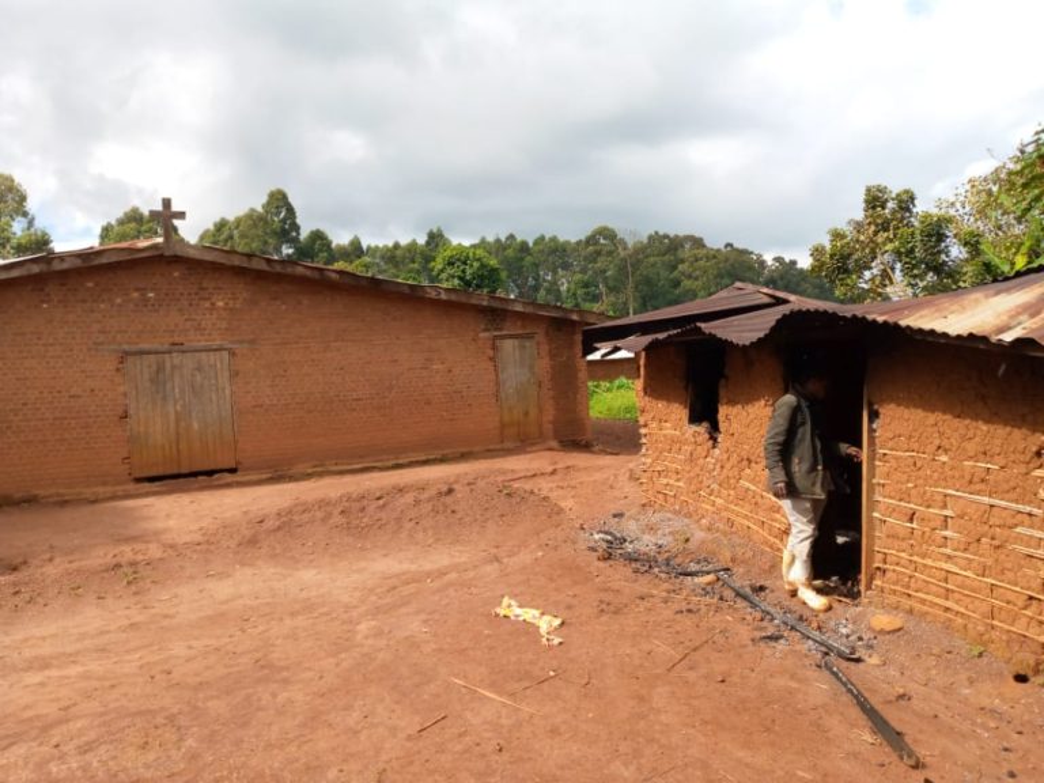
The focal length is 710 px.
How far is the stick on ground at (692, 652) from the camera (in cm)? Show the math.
Edge pixels: (666, 670), (717, 633)
Physical size ≈ 40.4 cm
Size in pixels = √((717 - 666)² + (670 - 633)²) = 63 px
Depth = focal length × physical size / size in pixels = 710 × 40.4 / 63 = 455.3 cm
